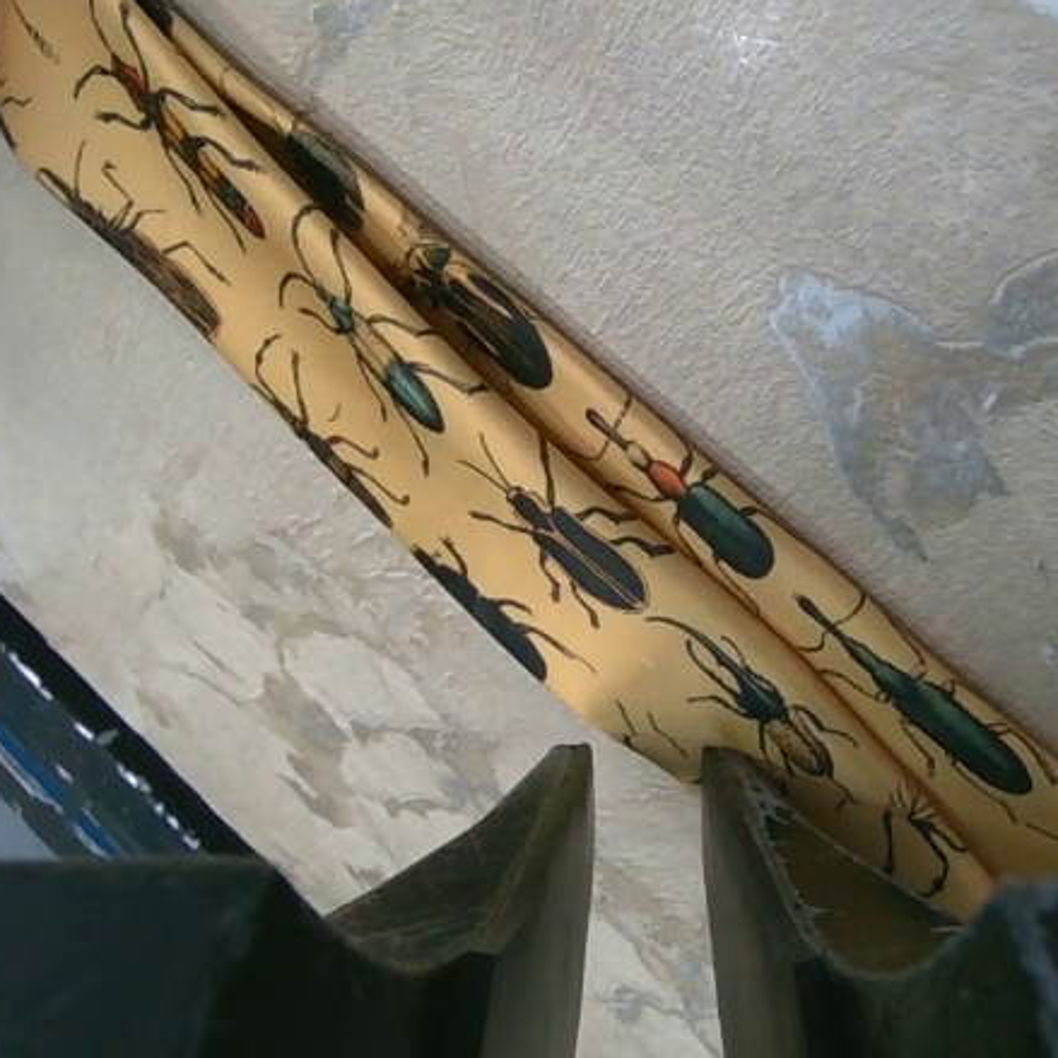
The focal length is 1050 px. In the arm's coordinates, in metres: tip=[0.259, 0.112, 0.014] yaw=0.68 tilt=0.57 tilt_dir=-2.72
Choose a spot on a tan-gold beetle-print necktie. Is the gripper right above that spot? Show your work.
Tan-gold beetle-print necktie: pixel (644, 586)
Spot straight below the gripper: (660, 730)
Error right in the image ≈ -0.002 m
Error up in the image ≈ 0.026 m
Image right, in the arm's axes = (cos(yaw), sin(yaw)) = (cos(0.68), sin(0.68)) = (0.778, 0.629)
Image up, in the arm's axes = (-sin(yaw), cos(yaw)) = (-0.629, 0.778)
Move = error right × image right + error up × image up = -0.002 × (0.778, 0.629) + 0.026 × (-0.629, 0.778) = (-0.018, 0.019) m
Goal = tip + move = (0.259, 0.112) + (-0.018, 0.019) = (0.241, 0.131) m
Length of the move = √((-0.018)² + 0.019²) = 0.026 m
Lined up (within 0.02 m)? 0.026 ≥ 0.02, so no
